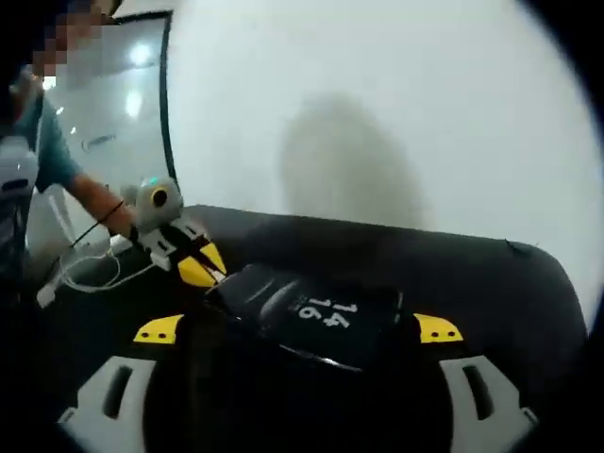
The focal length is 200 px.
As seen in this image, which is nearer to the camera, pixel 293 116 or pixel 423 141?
pixel 423 141

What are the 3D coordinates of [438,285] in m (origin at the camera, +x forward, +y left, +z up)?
(0.128, -0.111, -0.048)

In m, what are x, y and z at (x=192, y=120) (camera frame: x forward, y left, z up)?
(0.617, 0.426, 0.415)

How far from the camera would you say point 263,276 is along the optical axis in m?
0.182

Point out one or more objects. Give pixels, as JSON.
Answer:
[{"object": "phone", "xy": [321, 316]}, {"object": "glass partition", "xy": [105, 94]}]

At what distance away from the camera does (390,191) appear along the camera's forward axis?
0.845 feet

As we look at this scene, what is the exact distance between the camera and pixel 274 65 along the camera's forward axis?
29.7 centimetres

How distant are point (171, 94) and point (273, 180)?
960 millimetres

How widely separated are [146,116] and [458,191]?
1.381m

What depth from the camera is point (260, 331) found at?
0.097m

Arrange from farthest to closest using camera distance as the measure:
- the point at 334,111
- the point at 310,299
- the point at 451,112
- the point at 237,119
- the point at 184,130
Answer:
the point at 184,130 > the point at 237,119 > the point at 334,111 > the point at 451,112 > the point at 310,299

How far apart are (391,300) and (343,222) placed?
0.757ft

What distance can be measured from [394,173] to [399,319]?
217 mm

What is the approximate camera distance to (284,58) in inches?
10.84

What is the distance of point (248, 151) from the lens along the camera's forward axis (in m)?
0.443

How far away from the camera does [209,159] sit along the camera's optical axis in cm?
60.4

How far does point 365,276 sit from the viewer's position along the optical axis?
17.1 centimetres

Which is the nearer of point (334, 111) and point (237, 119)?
point (334, 111)
